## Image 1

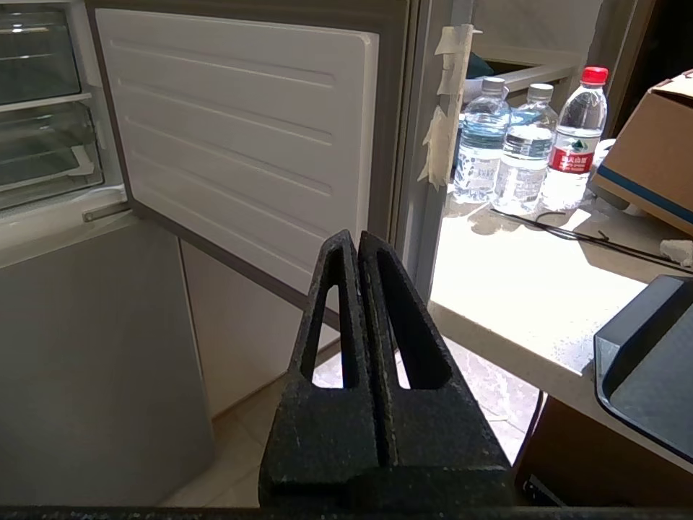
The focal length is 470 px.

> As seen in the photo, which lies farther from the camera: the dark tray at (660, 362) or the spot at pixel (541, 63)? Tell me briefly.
The spot at pixel (541, 63), I'd say.
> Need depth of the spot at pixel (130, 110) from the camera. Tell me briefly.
Around 631 millimetres.
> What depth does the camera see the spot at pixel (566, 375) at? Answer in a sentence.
I'd estimate 419 millimetres.
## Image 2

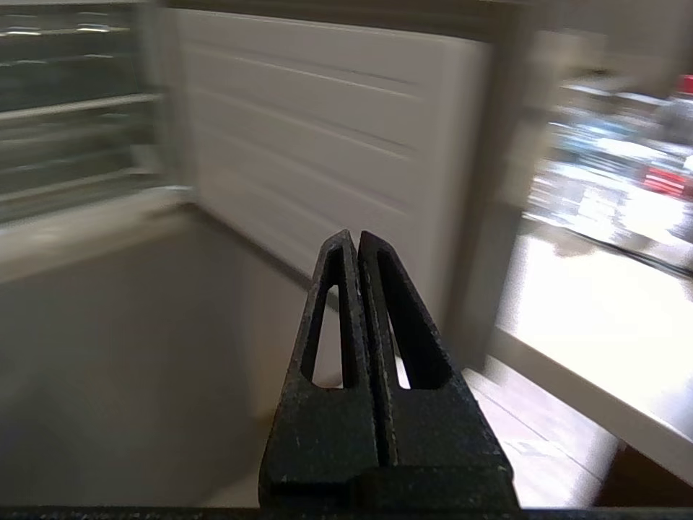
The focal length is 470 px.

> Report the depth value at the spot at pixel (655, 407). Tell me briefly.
Somewhere near 383 millimetres.
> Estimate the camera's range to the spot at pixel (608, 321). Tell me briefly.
474 millimetres from the camera.
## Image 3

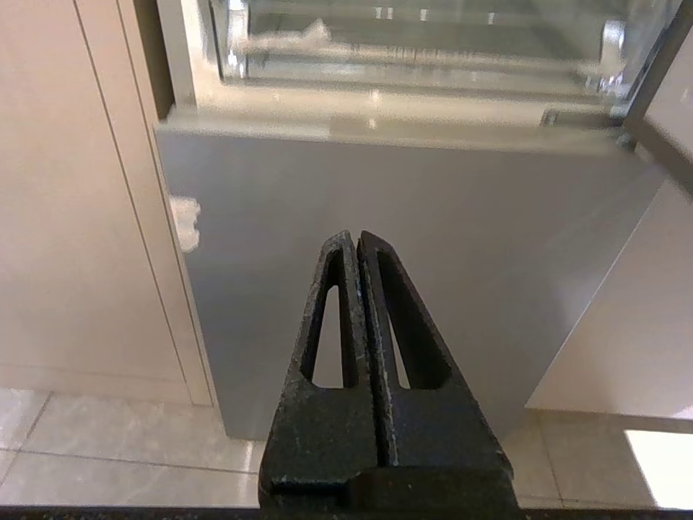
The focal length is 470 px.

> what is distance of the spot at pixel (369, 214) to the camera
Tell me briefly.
Around 554 millimetres.
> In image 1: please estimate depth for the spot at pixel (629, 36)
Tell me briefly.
Estimated at 1914 millimetres.
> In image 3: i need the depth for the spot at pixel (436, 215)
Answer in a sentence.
The spot at pixel (436, 215) sits about 555 millimetres away.
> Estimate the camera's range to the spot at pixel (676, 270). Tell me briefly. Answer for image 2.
555 millimetres or so.
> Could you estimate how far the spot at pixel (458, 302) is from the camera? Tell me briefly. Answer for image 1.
About 492 millimetres from the camera.
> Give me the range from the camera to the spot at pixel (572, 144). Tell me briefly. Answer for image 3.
Close to 506 millimetres.
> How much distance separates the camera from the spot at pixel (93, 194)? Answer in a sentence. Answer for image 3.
The depth is 625 millimetres.
